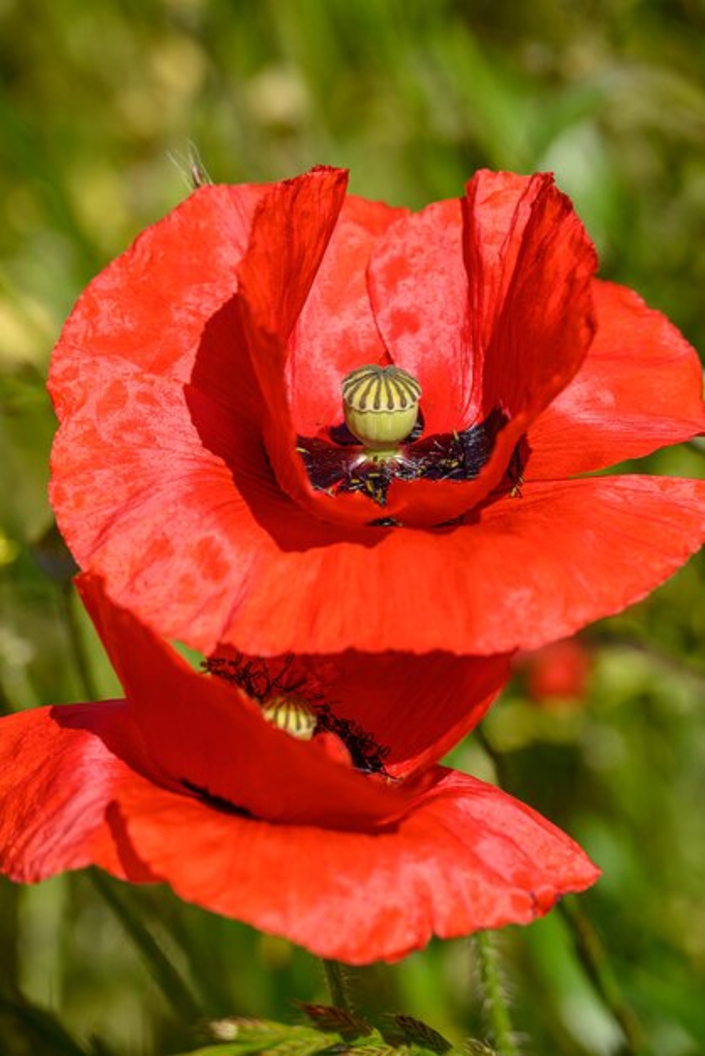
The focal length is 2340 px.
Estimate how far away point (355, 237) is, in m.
0.345
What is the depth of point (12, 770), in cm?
30.0
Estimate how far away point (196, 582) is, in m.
0.291
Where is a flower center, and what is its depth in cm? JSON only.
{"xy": [395, 441], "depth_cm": 32.4}
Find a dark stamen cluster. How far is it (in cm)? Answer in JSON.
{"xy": [407, 463], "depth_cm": 34.1}
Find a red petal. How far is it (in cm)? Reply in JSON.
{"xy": [366, 872], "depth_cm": 27.3}
